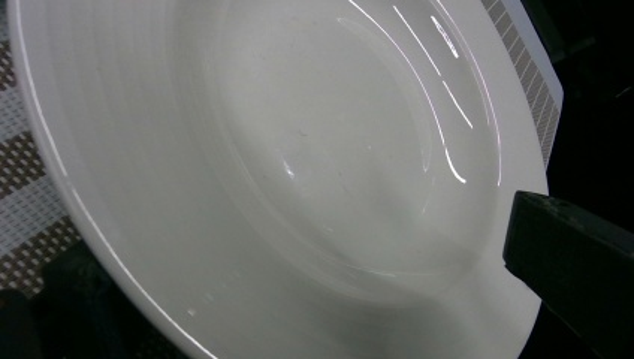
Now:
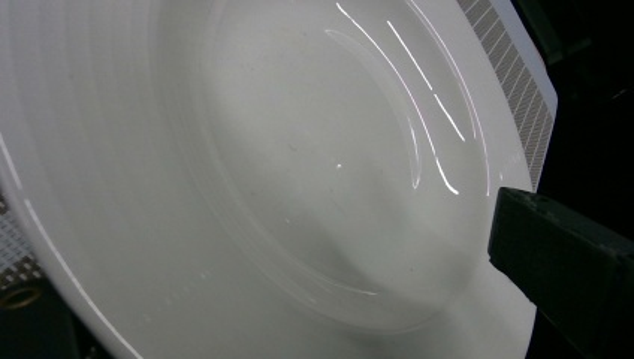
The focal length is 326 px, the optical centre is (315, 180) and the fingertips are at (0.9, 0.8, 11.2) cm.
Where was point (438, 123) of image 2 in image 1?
[448, 111]
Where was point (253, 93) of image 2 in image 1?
[265, 80]
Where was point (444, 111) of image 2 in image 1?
[453, 99]
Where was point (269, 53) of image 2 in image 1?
[281, 41]
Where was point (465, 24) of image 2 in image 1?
[486, 18]
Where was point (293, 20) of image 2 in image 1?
[305, 8]
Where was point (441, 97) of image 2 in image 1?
[451, 85]
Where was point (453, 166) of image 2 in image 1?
[462, 155]
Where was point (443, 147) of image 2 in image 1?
[452, 136]
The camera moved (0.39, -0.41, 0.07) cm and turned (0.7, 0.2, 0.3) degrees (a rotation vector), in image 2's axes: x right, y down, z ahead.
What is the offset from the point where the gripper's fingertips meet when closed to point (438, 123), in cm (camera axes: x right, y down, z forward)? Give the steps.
Match in image 1: (448, 111)
Lens distortion: small
Without the rotation = (448, 111) rotated by (-0.7, -0.2, -0.3) degrees = (446, 115)
Parallax in x = 446 - 438 = 8 px, too small to triangulate
Depth by eye ≈ 17.0 cm
Right of the camera = (x - centre x) × depth / focal length = (438 - 315) × 17.0 / 326 = 6.4 cm
Down from the camera = (y - centre y) × depth / focal length = (123 - 180) × 17.0 / 326 = -3.0 cm
From the fingertips = (right, down, depth) - fingertips = (6.4, -3.0, 17.0) - (0.9, 0.8, 11.2) = (5.5, -3.8, 5.8) cm
Between the fingers? no
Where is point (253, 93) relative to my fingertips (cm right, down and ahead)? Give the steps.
Match in image 1: (265, 80)
Lens distortion: small
Without the rotation = (265, 80) rotated by (-0.7, -0.2, -0.3) degrees = (264, 85)
Parallax in x = 264 - 253 = 11 px
Pixels from centre = 264 - 315 = -51 px
Depth = (focal length × move right - pixels from centre × move ahead) / parallax = (326 × 0.39 - (-51) × 0.07) / 11 = (127.14 - (-3.57)) / 11 = 130.71 / 11 = 11.9 cm
Right of the camera = (x - centre x) × depth / focal length = (253 - 315) × 11.9 / 326 = -2.3 cm
Down from the camera = (y - centre y) × depth / focal length = (93 - 180) × 11.9 / 326 = -3.2 cm
From the fingertips = (right, down, depth) - fingertips = (-2.3, -3.2, 11.9) - (0.9, 0.8, 11.2) = (-3.2, -4.0, 0.7) cm
Between the fingers? no
